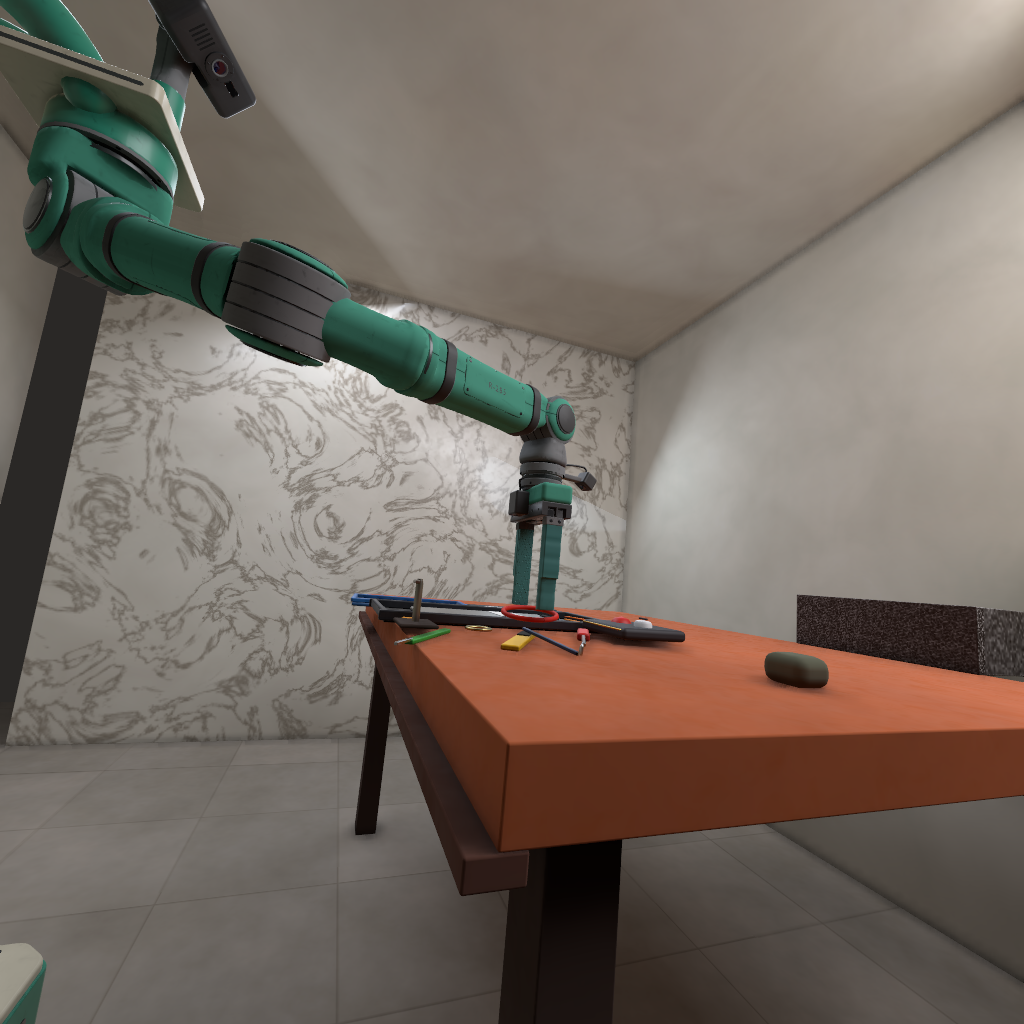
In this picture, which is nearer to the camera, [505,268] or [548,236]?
[548,236]

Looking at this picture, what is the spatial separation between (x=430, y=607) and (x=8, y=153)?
7.760 feet

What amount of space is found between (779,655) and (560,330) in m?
2.49

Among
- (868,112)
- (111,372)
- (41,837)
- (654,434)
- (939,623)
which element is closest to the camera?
(939,623)

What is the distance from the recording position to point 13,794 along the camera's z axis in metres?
1.50

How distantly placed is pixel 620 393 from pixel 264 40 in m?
2.21

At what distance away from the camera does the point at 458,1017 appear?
0.88 m

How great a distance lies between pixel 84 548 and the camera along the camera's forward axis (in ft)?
6.49

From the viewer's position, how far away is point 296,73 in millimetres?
1424

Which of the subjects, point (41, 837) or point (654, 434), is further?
point (654, 434)

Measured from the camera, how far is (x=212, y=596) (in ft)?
6.95

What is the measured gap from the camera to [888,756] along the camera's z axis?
381mm

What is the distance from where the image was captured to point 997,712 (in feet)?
1.67

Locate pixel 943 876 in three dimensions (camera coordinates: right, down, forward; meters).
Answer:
(1.141, 0.964, 1.257)

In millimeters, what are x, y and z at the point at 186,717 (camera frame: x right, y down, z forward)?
(-1398, 883, 2041)

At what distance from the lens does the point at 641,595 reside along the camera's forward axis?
2.65 meters

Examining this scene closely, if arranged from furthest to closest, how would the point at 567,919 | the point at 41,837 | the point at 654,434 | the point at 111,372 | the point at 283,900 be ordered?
1. the point at 654,434
2. the point at 111,372
3. the point at 41,837
4. the point at 283,900
5. the point at 567,919

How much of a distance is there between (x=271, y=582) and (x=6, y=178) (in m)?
1.79

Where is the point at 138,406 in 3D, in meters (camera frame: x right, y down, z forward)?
(-1.647, -0.465, 2.095)

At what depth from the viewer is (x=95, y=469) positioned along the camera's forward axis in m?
2.02

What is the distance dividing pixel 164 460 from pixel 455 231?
1.62 m

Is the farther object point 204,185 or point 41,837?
point 204,185

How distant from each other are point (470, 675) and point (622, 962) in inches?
42.10
